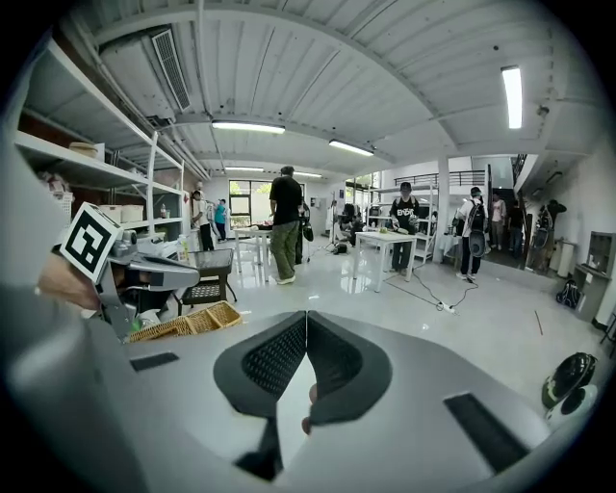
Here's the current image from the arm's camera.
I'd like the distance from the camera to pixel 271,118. Roughly 86.5 in
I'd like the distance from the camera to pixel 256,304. Roughly 63.4 in
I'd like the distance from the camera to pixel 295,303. Roughly 65.8 in
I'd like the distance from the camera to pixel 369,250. Roughly 161.0 in
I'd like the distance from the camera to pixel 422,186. Roughly 111.8 in
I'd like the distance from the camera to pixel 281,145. Roughly 130.0 in
